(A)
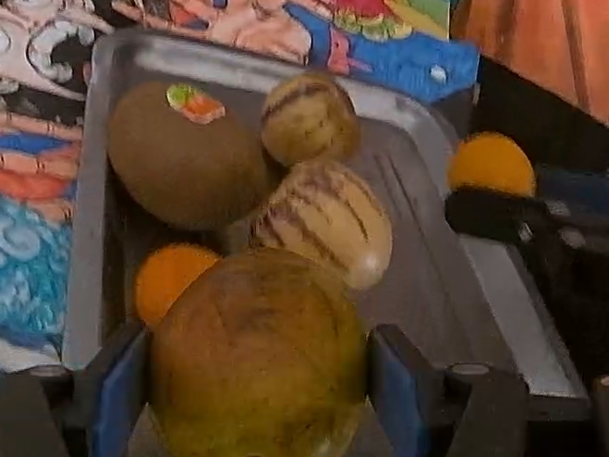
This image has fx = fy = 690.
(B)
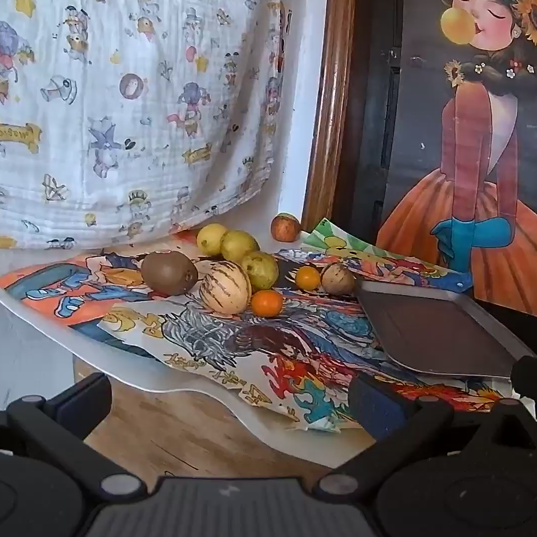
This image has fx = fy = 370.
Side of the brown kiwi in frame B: left.
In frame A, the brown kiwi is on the left.
